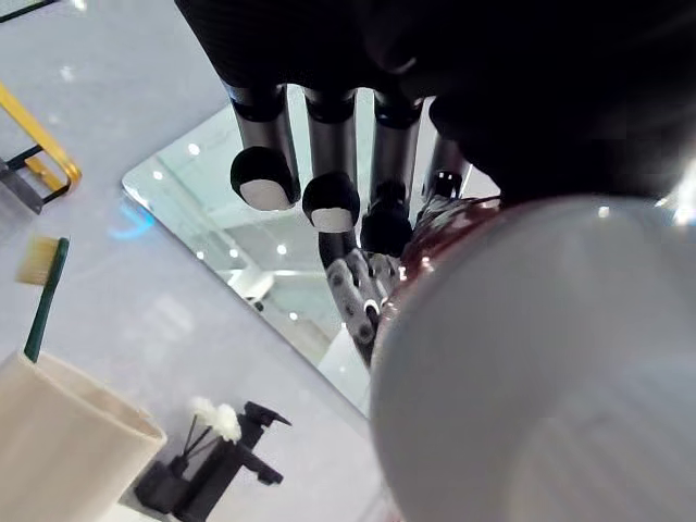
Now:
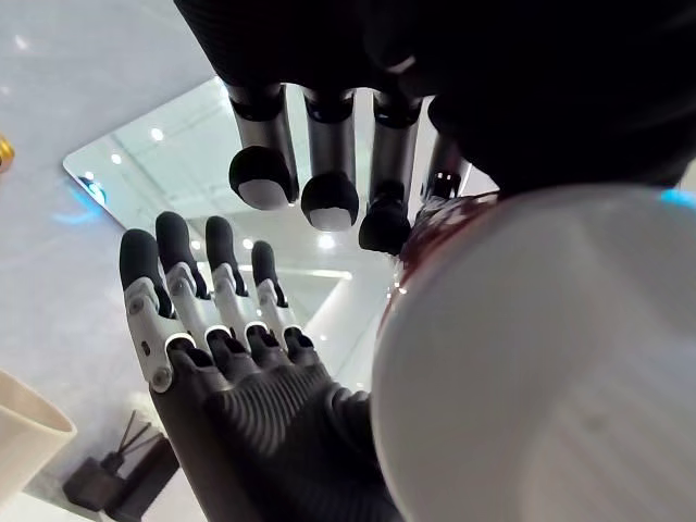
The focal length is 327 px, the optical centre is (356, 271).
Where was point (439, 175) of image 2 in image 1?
on the gripper
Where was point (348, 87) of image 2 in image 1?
on the gripper
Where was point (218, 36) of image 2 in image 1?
on the gripper
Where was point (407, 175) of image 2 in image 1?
on the gripper
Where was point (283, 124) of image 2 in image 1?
on the gripper
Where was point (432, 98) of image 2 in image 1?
on the gripper
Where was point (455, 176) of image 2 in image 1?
on the gripper
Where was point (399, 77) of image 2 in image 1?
on the gripper
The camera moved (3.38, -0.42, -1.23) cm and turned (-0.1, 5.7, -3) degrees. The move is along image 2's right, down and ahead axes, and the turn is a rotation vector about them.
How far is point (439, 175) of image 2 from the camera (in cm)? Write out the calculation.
Match in image 1: it moves with the camera, so can't triangulate
Estimated depth ~ 14.6 cm
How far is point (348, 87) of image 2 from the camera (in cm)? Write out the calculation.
Match in image 1: it moves with the camera, so can't triangulate
Estimated depth ~ 8.8 cm
